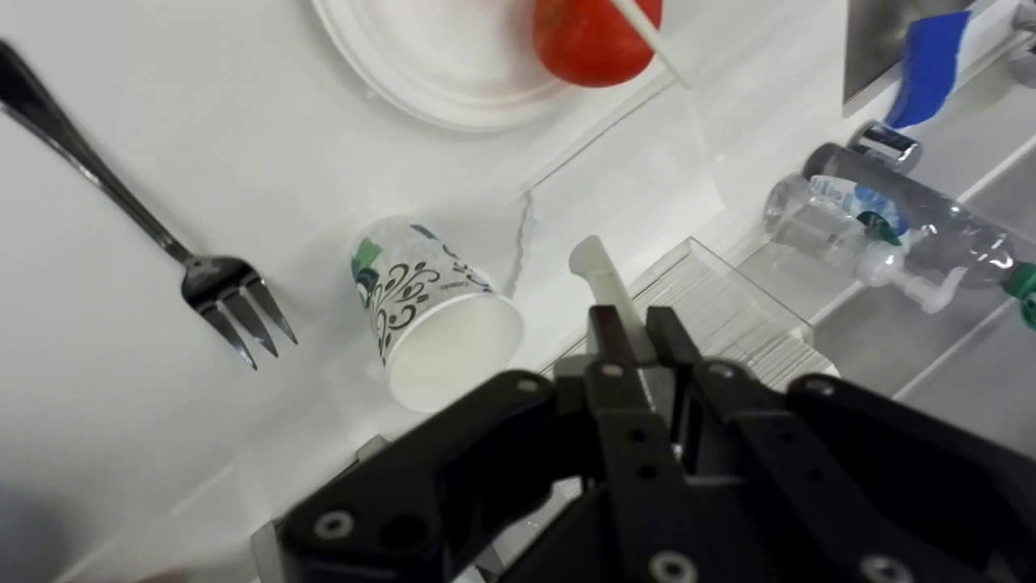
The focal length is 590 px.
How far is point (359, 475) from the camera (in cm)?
9.4
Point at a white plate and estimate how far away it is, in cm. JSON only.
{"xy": [440, 53], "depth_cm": 35.2}
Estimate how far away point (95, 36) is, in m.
0.273
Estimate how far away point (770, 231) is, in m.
0.659
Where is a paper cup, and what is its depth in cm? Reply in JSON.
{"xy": [447, 329], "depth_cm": 35.6}
